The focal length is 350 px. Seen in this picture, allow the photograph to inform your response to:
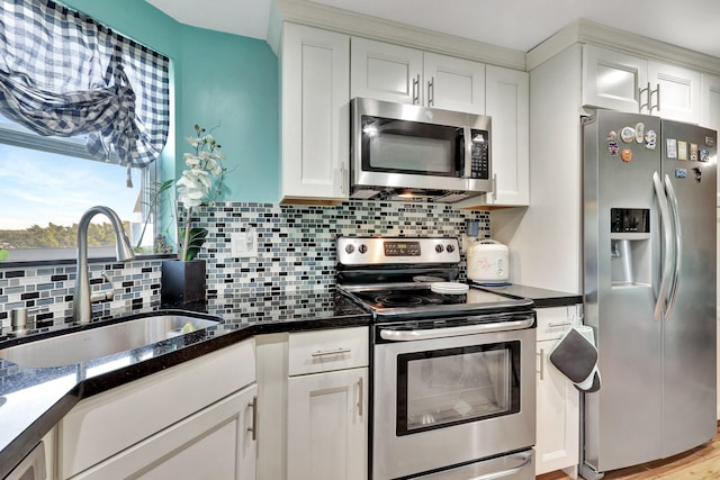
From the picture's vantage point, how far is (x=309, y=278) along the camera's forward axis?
1931 millimetres

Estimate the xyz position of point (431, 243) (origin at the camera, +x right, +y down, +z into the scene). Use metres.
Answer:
(0.43, 0.02, 2.09)

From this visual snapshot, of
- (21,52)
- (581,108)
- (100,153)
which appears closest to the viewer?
(21,52)

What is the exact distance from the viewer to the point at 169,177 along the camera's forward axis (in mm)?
1747

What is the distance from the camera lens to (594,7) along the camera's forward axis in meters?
1.62

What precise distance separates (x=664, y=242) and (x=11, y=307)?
2.72 m

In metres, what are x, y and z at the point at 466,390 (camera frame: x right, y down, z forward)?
(0.46, 0.65, 1.49)

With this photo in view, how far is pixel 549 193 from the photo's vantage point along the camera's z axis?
6.21 ft

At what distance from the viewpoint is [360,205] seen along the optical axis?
2035mm

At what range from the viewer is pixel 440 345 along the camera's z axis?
142 centimetres

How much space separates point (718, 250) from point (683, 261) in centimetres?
64

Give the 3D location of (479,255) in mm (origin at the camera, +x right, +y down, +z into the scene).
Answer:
(706, 93, 2037)

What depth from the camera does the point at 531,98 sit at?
2027mm

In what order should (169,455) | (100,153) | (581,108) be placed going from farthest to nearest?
(581,108)
(100,153)
(169,455)

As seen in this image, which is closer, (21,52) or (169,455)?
(169,455)

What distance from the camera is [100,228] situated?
1483mm

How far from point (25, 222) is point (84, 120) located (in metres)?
0.43

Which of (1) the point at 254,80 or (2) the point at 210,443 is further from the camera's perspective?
(1) the point at 254,80

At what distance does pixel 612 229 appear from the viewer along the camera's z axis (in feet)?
5.52

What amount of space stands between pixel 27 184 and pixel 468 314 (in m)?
1.76

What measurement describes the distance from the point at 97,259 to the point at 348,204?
1.21m

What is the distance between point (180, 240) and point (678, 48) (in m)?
2.87

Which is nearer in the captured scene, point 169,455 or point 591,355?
point 169,455
